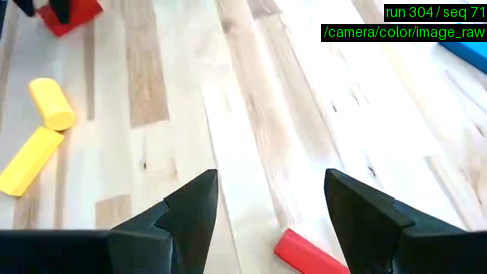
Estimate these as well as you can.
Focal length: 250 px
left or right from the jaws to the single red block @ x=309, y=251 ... right
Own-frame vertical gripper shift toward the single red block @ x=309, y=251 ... down
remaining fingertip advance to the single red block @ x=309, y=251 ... 2.5 inches
